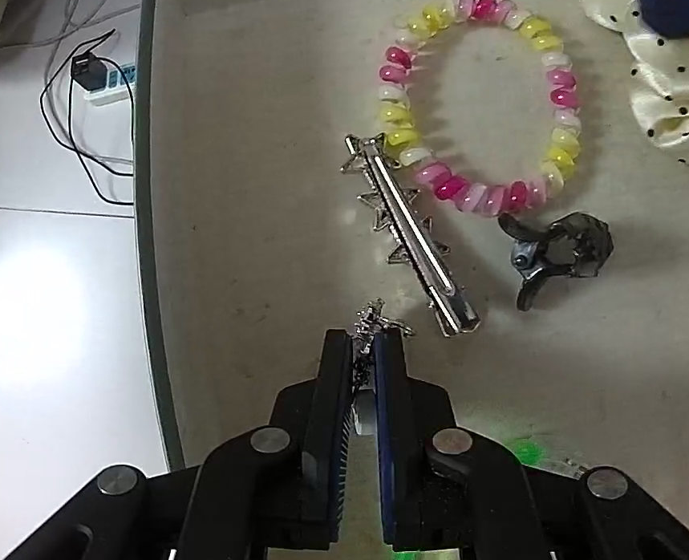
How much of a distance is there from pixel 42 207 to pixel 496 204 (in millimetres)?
864

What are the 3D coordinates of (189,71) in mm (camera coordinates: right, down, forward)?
(-53, -68, 149)

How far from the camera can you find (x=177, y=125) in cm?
14.1

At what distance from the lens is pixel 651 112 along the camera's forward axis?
0.120 metres

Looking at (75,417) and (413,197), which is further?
(75,417)

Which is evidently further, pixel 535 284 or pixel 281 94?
pixel 281 94

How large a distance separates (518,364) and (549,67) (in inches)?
3.63

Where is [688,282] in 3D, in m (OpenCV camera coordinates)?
(0.111, 0.004, 0.133)

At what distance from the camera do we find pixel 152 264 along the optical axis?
0.115 meters

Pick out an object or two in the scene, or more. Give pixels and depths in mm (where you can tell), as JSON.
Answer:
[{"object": "silver star hair clip", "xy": [412, 242], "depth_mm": 133}, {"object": "tray", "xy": [143, 148], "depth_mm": 117}, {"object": "small silver trinket", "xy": [374, 322]}]

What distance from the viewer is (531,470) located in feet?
0.247

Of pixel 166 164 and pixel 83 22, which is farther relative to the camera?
pixel 83 22

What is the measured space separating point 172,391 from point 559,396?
10.6cm

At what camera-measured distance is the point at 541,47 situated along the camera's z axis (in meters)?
0.136

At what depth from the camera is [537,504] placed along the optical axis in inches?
2.73

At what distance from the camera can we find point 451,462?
0.242 feet

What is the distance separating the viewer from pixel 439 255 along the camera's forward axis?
0.437 feet

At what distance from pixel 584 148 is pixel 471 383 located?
0.265 ft
